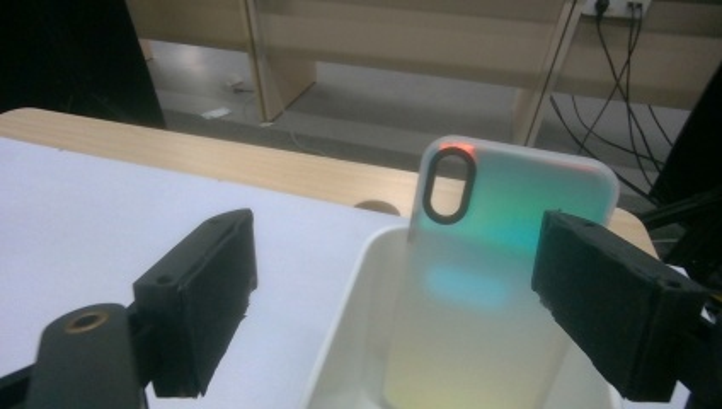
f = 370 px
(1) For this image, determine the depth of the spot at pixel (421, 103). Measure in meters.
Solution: In this image, the depth of the spot at pixel (421, 103) is roughly 2.014 m.
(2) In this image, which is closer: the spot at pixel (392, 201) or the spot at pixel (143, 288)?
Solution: In this photo, of the spot at pixel (392, 201) and the spot at pixel (143, 288), the one closer to the camera is the spot at pixel (143, 288).
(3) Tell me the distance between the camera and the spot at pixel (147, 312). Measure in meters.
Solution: The range from the camera to the spot at pixel (147, 312) is 0.064 m.
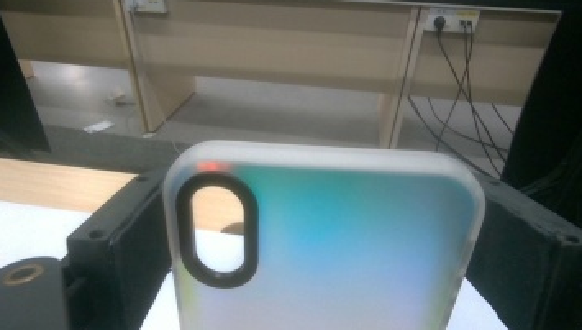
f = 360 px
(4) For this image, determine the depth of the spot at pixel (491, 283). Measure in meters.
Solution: In this image, the depth of the spot at pixel (491, 283) is roughly 0.089 m.
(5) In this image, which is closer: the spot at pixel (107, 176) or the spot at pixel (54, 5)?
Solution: In this photo, of the spot at pixel (107, 176) and the spot at pixel (54, 5), the one closer to the camera is the spot at pixel (107, 176).
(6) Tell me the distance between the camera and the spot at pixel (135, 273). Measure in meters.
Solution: The range from the camera to the spot at pixel (135, 273) is 0.075 m.
